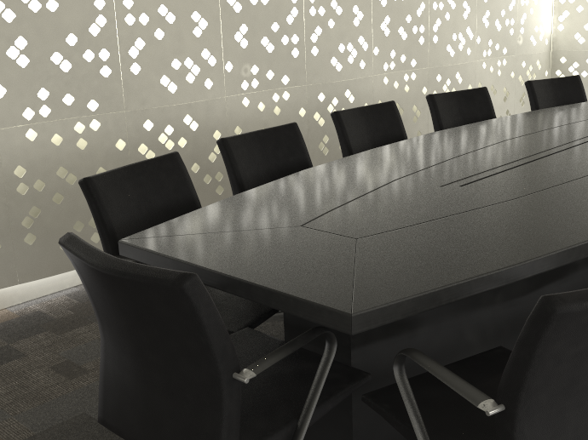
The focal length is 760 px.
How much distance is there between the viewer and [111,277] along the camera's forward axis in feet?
4.52

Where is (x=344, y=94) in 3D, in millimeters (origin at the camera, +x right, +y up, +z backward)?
(298, 736, -4433)

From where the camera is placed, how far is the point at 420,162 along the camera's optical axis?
2.57 metres

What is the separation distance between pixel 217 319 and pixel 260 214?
694mm

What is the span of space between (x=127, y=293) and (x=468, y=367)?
2.57ft

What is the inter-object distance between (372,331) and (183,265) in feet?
1.57

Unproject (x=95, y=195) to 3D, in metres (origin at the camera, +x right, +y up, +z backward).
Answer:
(-0.54, 0.07, -2.05)

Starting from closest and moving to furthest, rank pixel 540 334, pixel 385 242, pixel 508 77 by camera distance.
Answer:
pixel 540 334 → pixel 385 242 → pixel 508 77

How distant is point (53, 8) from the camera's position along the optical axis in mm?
3140

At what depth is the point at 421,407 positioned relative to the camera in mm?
1536

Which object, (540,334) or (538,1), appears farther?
(538,1)

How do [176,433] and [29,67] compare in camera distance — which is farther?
[29,67]

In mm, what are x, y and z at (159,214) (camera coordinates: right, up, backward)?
(-402, 18, -2270)

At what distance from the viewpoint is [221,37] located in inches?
147

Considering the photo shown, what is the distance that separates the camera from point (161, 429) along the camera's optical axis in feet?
4.89

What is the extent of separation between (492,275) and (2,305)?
2.35 meters

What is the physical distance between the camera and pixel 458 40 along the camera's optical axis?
5207mm

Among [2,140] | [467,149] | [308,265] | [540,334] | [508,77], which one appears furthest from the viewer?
[508,77]

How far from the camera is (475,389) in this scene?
1.26m

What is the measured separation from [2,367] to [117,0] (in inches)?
63.5

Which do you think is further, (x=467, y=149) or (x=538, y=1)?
(x=538, y=1)

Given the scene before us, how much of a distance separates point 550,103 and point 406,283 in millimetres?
2974

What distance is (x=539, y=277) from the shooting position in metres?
2.10
